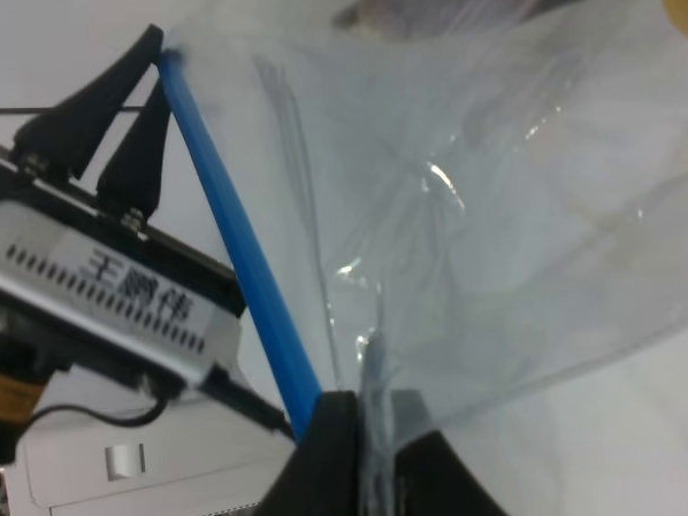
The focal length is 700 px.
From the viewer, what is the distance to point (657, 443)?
0.848ft

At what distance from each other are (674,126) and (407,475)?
8.10 inches

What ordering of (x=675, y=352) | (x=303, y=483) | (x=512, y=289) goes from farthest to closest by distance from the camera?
(x=512, y=289) > (x=675, y=352) > (x=303, y=483)

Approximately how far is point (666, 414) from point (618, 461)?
36 millimetres

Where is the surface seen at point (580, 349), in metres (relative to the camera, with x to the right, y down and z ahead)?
(0.101, 0.039, 0.300)

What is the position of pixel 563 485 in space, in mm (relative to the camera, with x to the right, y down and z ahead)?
(96, 100, 310)

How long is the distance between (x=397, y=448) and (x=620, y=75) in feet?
0.73

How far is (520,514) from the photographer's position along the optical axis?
33.9 cm

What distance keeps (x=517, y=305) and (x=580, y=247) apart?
4.7 centimetres

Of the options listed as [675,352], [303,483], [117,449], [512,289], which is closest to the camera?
[303,483]

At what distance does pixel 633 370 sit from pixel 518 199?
9.5cm

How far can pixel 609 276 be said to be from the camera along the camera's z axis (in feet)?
0.94

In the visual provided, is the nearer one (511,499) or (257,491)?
(511,499)

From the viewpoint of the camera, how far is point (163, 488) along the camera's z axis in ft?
4.71

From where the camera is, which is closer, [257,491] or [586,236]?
[586,236]

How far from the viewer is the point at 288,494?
8.3 centimetres

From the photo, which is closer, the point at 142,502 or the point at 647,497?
the point at 647,497

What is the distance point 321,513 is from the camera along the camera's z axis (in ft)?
0.26

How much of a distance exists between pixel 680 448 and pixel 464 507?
20.0 cm

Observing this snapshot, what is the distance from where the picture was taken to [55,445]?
1.32 meters

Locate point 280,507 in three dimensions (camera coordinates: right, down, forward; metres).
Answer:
(-0.007, 0.029, 0.081)

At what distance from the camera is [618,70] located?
0.892ft

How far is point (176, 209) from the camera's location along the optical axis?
2.810ft
